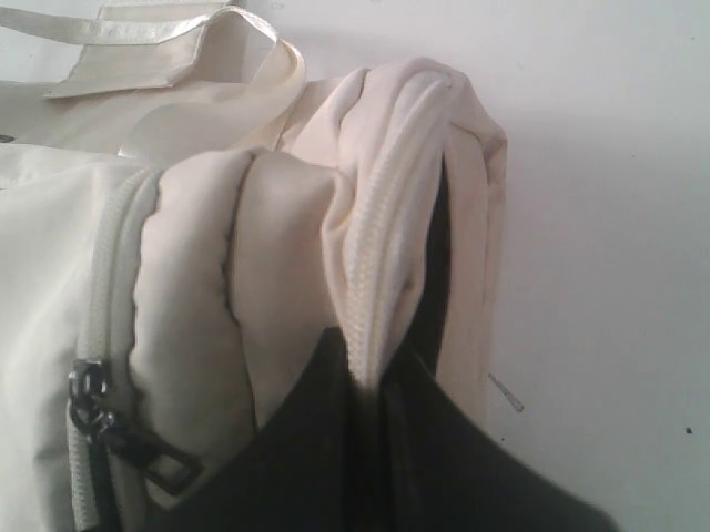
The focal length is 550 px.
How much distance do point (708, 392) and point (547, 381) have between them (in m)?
0.07

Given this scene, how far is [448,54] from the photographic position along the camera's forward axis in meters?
0.34

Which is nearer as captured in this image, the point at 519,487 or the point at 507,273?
the point at 519,487

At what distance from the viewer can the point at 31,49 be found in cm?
41.6

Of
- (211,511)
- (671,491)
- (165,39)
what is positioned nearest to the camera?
(211,511)

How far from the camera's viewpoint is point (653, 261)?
28.7 cm

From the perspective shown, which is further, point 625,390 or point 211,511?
point 625,390

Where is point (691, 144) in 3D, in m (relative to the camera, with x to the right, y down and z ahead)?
(0.183, -0.053, 0.298)

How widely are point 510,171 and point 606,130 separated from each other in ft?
0.18

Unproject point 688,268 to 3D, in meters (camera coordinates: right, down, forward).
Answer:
(0.171, 0.013, 0.283)

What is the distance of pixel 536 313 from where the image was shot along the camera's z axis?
11.52 inches

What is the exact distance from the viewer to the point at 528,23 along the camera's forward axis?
1.107 feet

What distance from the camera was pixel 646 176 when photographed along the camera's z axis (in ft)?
0.98

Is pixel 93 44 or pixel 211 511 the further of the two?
pixel 93 44

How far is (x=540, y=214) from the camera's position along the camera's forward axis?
30.6 centimetres

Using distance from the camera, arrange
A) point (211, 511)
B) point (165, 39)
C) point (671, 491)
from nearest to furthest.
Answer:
point (211, 511)
point (671, 491)
point (165, 39)

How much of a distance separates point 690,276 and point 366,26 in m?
0.24

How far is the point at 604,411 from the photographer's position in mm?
274

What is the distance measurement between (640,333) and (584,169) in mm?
93

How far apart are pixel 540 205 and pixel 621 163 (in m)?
0.05

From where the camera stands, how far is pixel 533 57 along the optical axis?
0.33 metres

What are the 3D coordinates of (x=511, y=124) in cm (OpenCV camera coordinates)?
(9.3, -7.0, 32.3)

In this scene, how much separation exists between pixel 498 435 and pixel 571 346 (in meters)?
0.06
